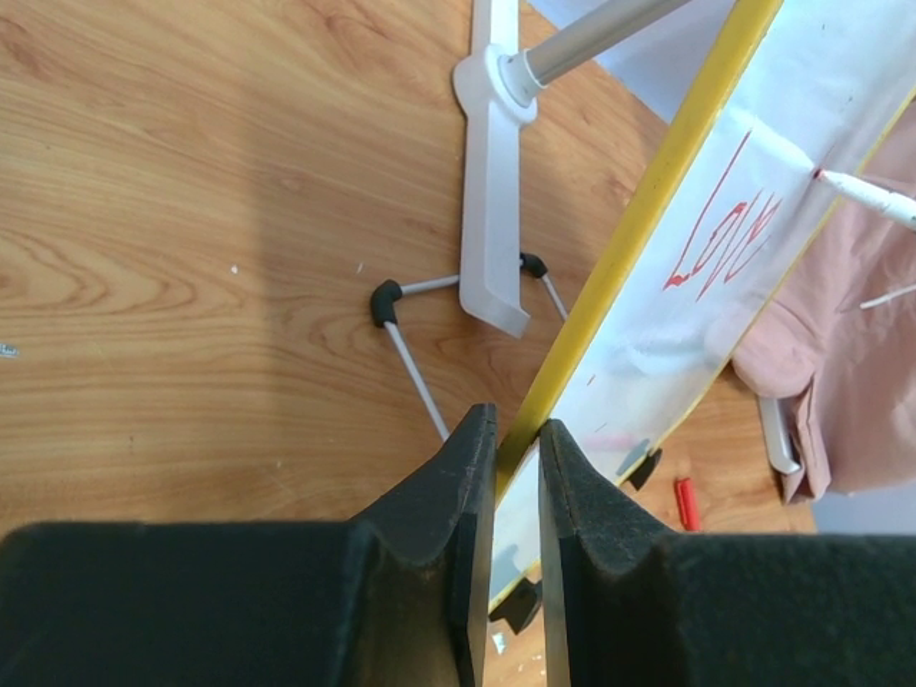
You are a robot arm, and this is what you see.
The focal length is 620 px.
What depth direction, closer to the camera or farther from it, takes the whiteboard at (810, 78) to the marker at (912, 213)?
A. farther
B. closer
Answer: A. farther
Determine whether the gripper lies to the right or left of the marker at (912, 213) in image coordinates.
A. left
B. right
Answer: A. left
gripper needs to line up with the whiteboard at (810, 78) — move left or right?
A. right
B. left
Answer: A. right
